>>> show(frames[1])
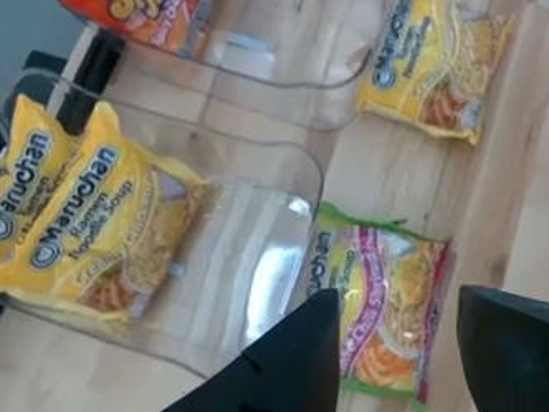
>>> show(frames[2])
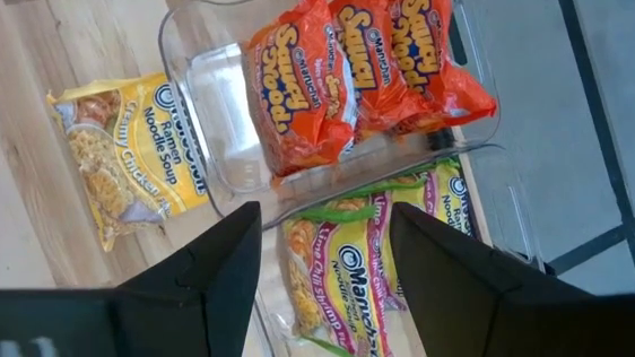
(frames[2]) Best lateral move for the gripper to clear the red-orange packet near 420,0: left.
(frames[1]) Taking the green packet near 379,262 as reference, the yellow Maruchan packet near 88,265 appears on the left side in the photo.
